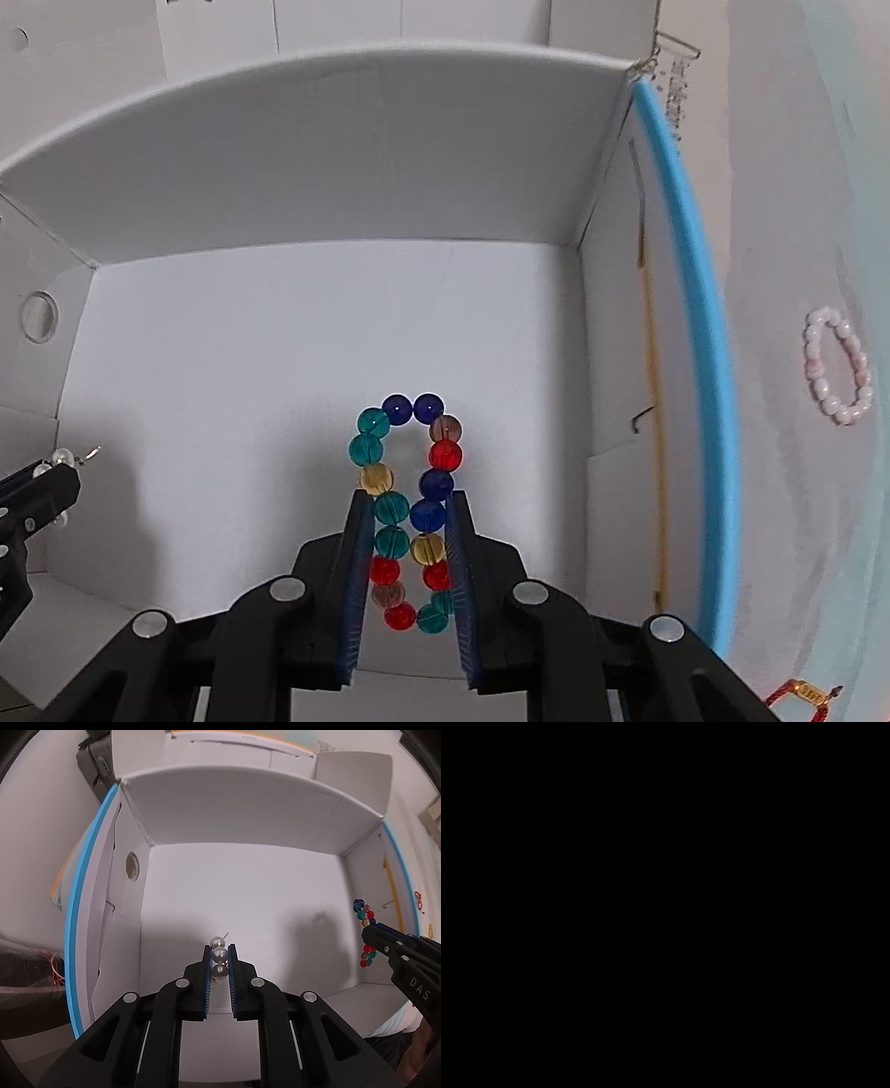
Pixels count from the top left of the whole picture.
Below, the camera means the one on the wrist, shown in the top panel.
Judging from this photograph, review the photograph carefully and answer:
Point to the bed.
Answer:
(840,177)

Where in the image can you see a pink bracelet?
(838, 368)

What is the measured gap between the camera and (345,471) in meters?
0.203

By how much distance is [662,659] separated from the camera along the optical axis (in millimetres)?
54

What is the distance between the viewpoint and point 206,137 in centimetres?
16.1

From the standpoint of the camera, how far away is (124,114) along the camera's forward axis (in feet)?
0.450

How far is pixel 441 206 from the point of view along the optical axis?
0.214m

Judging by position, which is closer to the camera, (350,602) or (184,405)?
(350,602)

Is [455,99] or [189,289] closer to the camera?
[455,99]

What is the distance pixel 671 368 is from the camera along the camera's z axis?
0.378ft

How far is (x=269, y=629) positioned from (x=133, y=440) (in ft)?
0.704

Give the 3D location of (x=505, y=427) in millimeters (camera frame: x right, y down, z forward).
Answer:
(28, 31, 207)

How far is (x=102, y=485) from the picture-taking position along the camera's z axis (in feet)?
0.668

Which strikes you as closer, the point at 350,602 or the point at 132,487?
the point at 350,602

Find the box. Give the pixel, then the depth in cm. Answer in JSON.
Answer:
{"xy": [330, 161], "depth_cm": 18.4}

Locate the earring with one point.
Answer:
(66,459)

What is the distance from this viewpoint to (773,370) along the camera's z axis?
0.209 m

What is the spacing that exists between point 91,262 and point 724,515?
0.369m

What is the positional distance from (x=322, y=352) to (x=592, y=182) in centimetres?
15.5

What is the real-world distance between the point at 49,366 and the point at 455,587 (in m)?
0.295

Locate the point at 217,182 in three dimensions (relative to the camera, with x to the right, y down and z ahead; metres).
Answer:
(-0.110, -0.091, 0.190)
